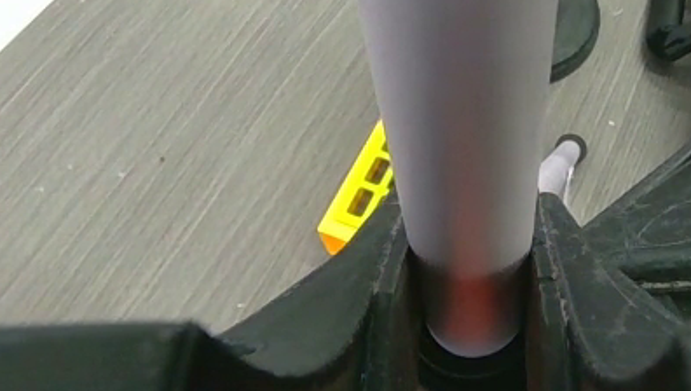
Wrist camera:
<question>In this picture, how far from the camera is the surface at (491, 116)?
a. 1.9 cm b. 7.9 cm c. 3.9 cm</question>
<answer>b</answer>
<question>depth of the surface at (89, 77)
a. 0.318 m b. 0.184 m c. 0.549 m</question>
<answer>c</answer>
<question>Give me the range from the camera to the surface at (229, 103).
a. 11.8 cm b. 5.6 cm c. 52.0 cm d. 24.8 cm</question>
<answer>c</answer>
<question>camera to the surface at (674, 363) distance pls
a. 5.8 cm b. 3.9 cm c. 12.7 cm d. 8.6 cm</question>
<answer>b</answer>
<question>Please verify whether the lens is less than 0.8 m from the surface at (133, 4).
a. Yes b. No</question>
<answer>a</answer>
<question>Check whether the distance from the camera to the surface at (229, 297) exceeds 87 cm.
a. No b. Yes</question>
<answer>a</answer>
